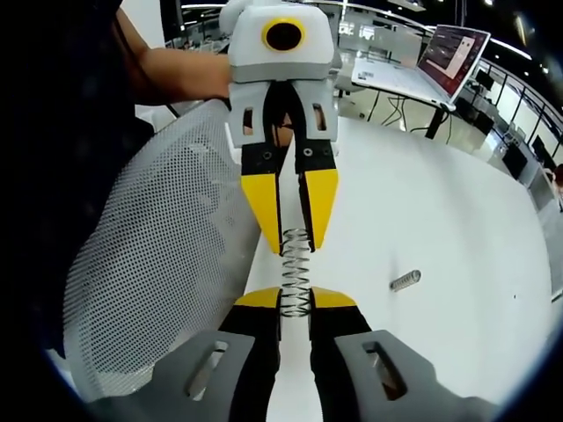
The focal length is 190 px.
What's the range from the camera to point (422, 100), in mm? 285 millimeters.
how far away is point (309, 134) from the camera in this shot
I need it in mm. 118 millimeters.
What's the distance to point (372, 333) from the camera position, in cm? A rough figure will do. 5 centimeters.
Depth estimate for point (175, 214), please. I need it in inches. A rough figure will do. 7 inches.
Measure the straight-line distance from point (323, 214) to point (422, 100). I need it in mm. 410 millimeters.
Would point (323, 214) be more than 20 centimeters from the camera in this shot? No.
